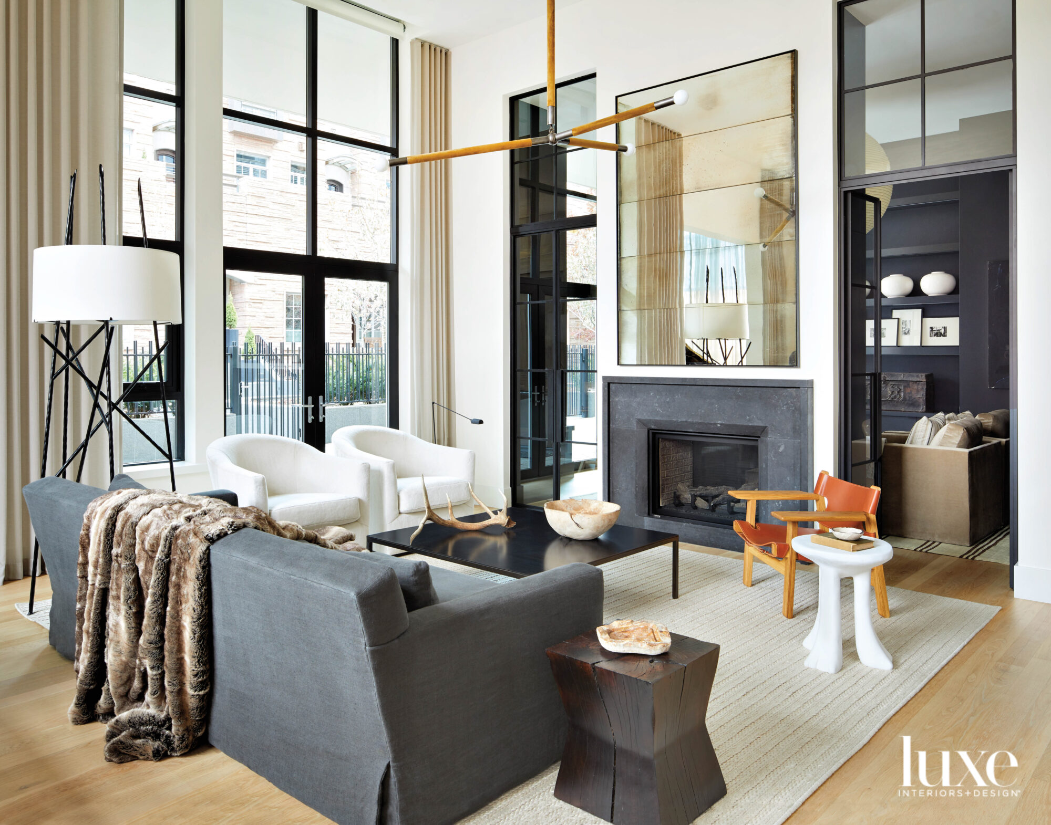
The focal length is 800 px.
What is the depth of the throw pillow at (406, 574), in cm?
203.9
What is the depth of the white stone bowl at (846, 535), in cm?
317.4
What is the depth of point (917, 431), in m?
5.39
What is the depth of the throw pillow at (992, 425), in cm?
625.0
